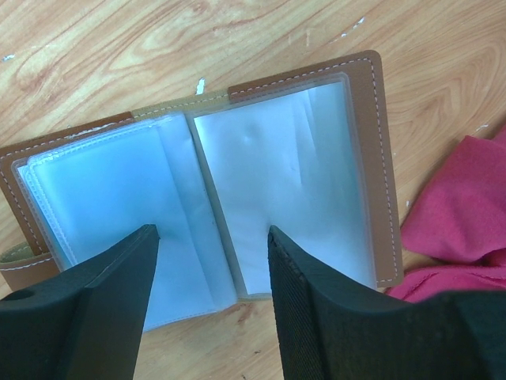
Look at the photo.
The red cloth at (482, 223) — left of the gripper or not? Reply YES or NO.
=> NO
